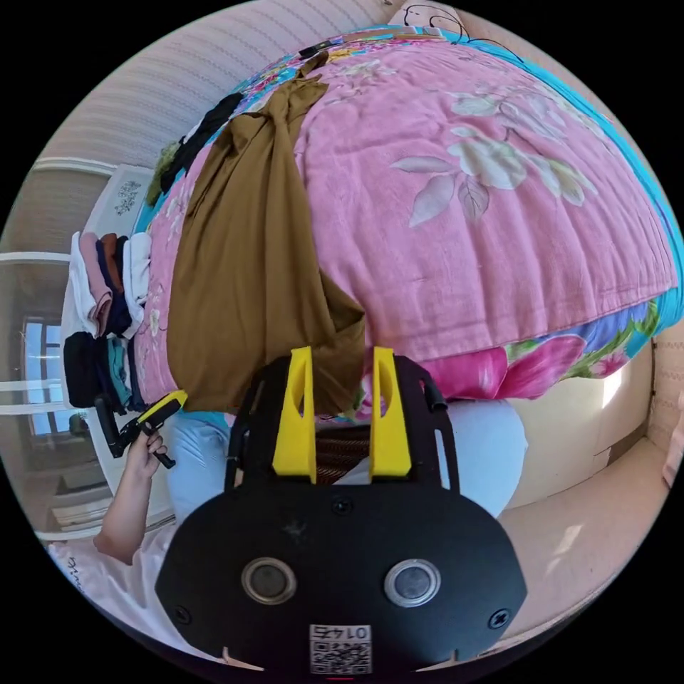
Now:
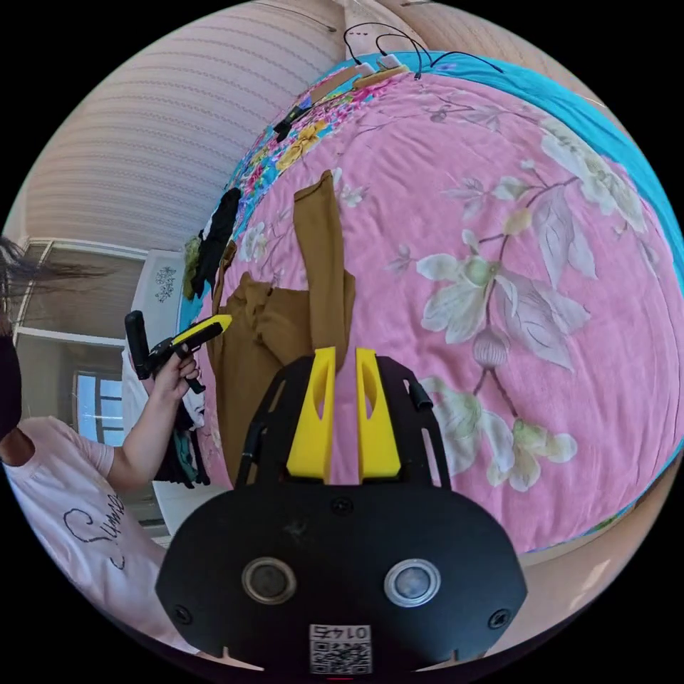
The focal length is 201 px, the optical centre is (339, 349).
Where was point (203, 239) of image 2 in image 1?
[184, 142]
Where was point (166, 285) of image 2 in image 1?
[127, 198]
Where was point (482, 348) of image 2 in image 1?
[501, 122]
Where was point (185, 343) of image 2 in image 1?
moved
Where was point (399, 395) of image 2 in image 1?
on the gripper
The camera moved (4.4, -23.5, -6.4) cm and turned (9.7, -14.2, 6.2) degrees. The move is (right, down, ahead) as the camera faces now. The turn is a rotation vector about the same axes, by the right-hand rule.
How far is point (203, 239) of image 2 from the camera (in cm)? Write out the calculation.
Match in image 1: (184, 142)
Lens distortion: too large to triangulate
Depth ≈ 92.3 cm
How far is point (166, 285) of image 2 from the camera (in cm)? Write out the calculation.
Match in image 1: (127, 198)
Lens distortion: too large to triangulate
Depth ≈ 120.6 cm
